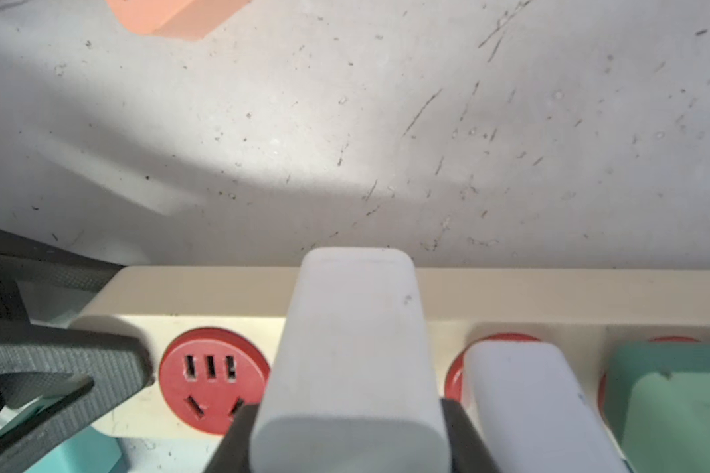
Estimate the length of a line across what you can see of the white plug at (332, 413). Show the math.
Physical size ≈ 2.8 cm
Edge pixels: (258, 413), (442, 413)
Size in pixels = 442 − 258 = 184 px
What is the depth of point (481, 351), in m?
0.119
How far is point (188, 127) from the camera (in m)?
0.173
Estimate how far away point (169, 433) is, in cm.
15.7
